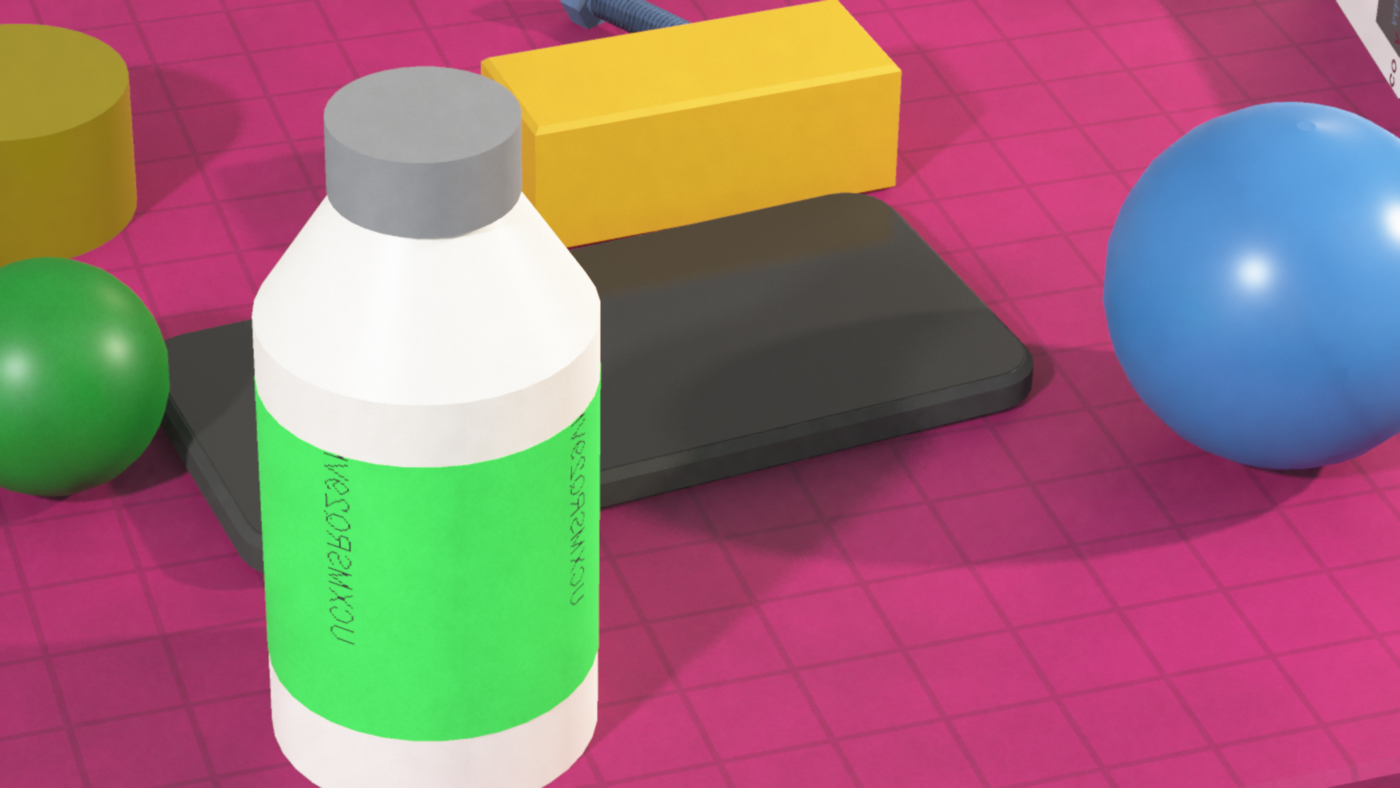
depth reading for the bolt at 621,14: 0.852m
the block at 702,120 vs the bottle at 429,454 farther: the block
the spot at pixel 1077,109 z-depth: 0.837m
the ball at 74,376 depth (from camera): 0.683m
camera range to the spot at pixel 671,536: 0.703m
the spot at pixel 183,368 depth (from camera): 0.730m
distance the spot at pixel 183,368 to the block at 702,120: 0.119m
